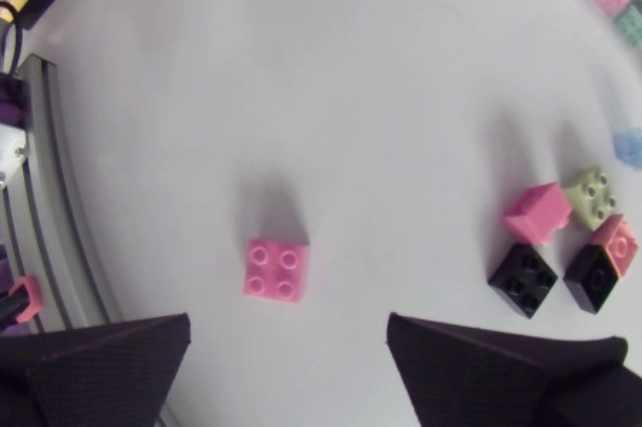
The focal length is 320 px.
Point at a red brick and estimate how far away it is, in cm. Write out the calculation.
Position in the image: (277, 267)
Opposite edges: (245, 266), (304, 274)
Apparent size = sqrt((304 - 245)**2 + (274 - 266)**2) = 60 px
True size ~ 3.2 cm
Depth = focal length * true size / apparent size = 320 * 3.2 / 60 = 17.1 cm
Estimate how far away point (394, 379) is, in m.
0.178
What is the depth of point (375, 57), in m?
0.177
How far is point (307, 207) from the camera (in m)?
0.187
